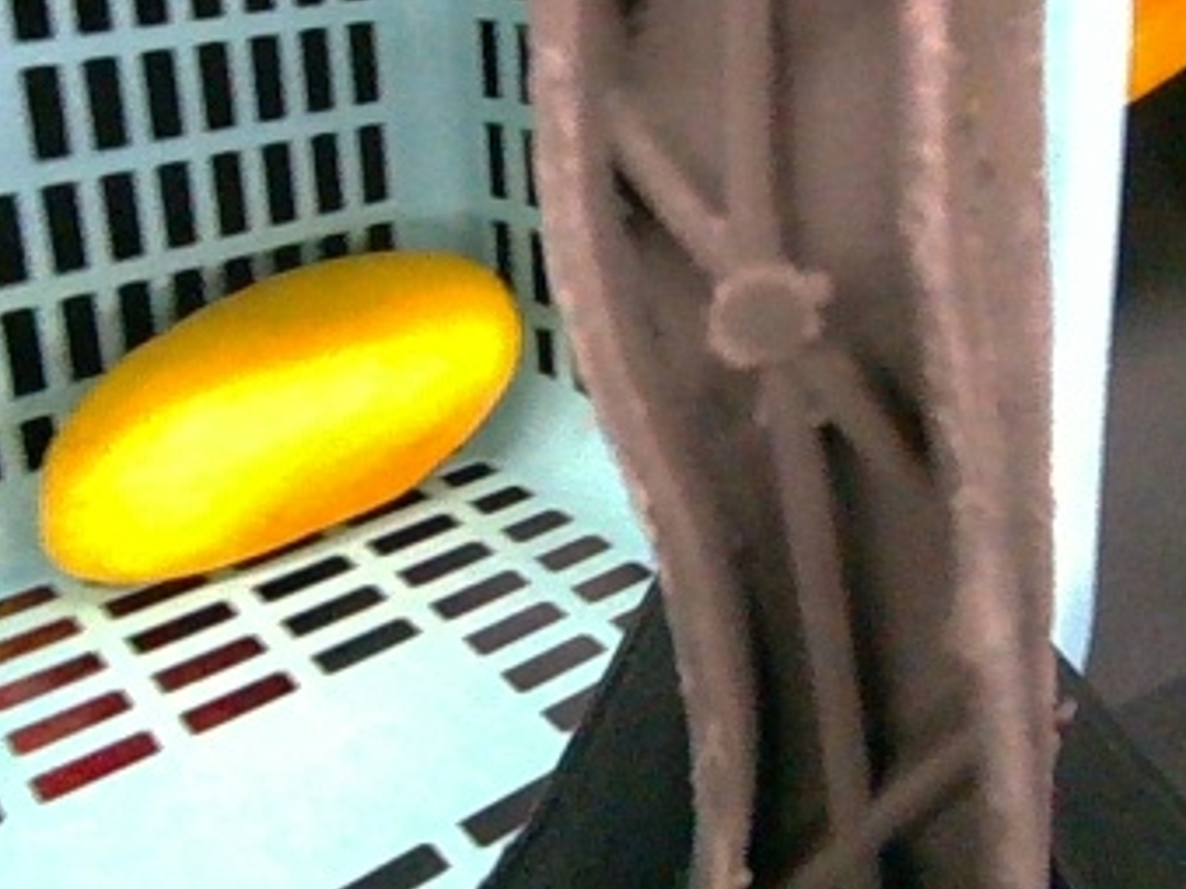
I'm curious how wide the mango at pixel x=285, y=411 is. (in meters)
Around 0.058 m.
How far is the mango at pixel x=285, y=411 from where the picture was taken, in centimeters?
Around 30.3 cm.
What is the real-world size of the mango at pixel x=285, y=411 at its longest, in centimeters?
Around 11.4 cm.
